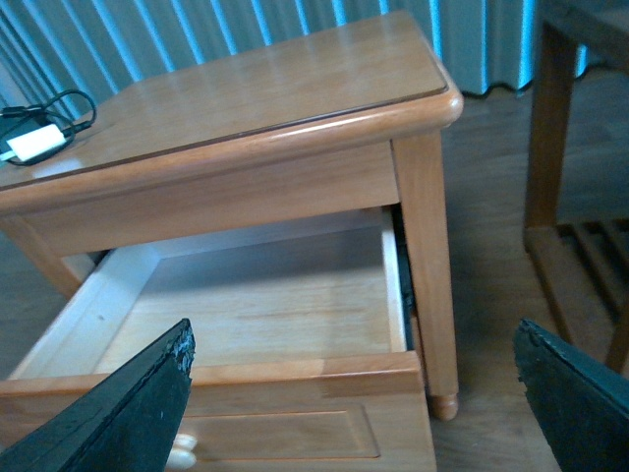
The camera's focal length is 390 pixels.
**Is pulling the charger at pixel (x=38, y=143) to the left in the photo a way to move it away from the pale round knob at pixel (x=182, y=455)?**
Yes.

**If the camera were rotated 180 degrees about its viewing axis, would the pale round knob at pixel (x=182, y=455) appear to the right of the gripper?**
Yes.

